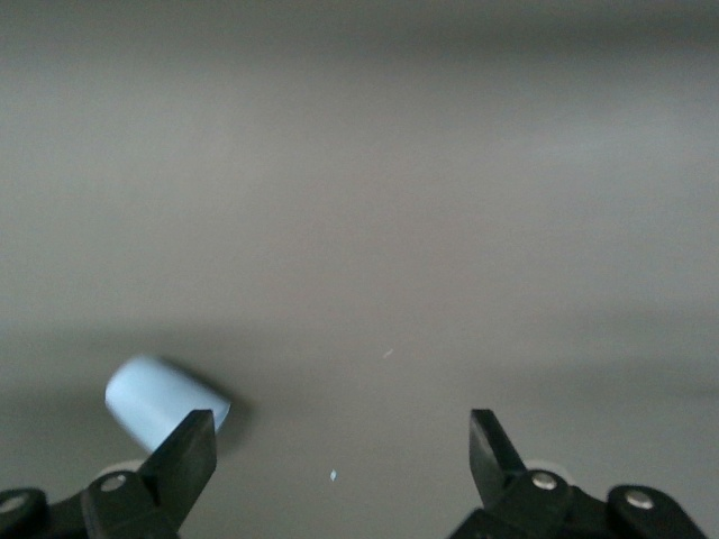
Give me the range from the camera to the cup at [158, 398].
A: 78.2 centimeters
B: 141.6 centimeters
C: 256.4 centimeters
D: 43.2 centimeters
D: 43.2 centimeters
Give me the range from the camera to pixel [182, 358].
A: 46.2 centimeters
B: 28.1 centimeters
A: 46.2 centimeters
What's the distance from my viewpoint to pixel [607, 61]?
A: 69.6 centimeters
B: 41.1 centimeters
B: 41.1 centimeters
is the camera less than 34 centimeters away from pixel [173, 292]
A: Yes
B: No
B: No
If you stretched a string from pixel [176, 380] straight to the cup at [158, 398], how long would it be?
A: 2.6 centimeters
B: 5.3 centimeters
A: 2.6 centimeters
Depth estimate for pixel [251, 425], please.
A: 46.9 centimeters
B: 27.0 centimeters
A: 46.9 centimeters
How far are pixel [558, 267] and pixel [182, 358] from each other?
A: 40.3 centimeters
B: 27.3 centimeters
A: 40.3 centimeters
